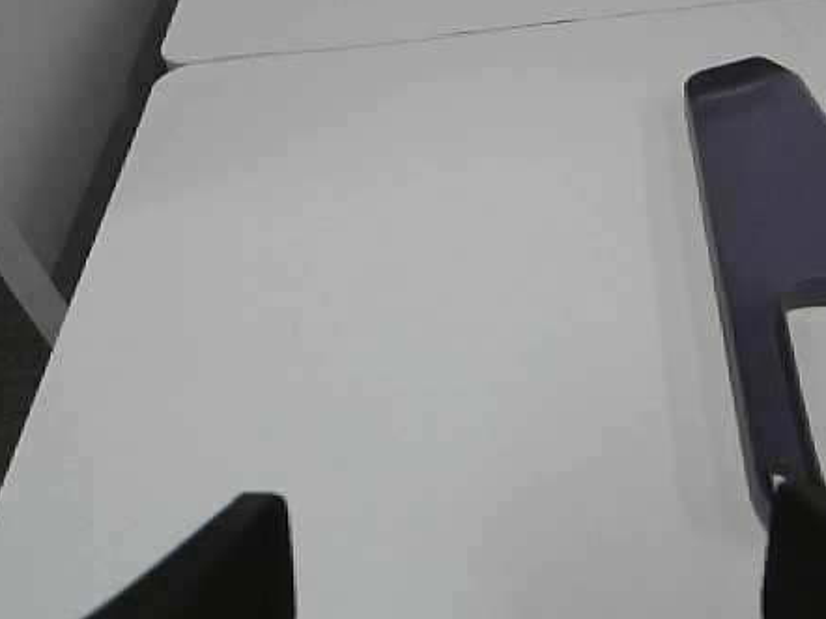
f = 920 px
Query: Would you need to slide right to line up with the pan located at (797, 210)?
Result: Yep
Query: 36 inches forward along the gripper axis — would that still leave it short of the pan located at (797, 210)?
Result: Nope
